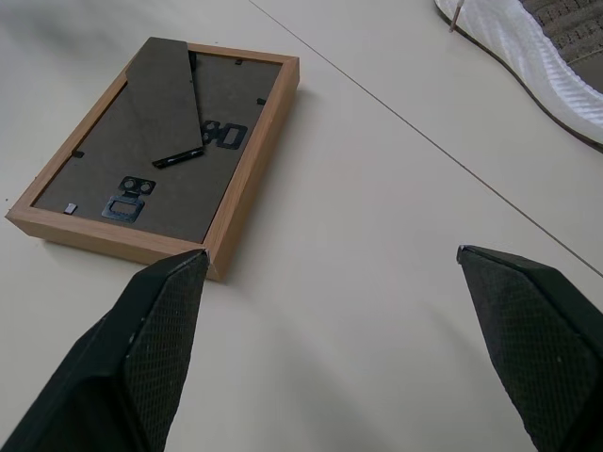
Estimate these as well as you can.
[request] How far do you reckon point (259,241) is from point (579,77)?
Options: 7.1 cm | 3.9 cm | 23.7 cm | 13.0 cm
[reply] 23.7 cm
[request] How much distance lies between point (601,212) and point (508,330), point to point?
Options: 32.0 cm | 53.0 cm | 87.8 cm | 19.3 cm
[reply] 19.3 cm
[request] Work out how much farther point (259,241) lies from the camera than point (299,377) does.
Options: 4.5 cm | 9.5 cm | 19.9 cm
[reply] 4.5 cm
[request] Estimate the distance between the camera and point (579,77).
Options: 11.9 cm | 49.5 cm | 24.3 cm
[reply] 24.3 cm
[request] Compute the depth of point (232,131) in camera coordinates.
Options: 39.6 cm | 12.0 cm | 21.8 cm
[reply] 21.8 cm
[request] Order point (464,183) and point (508,330) by distance to the camera: which is closest?
Options: point (464,183) | point (508,330)
[reply] point (508,330)
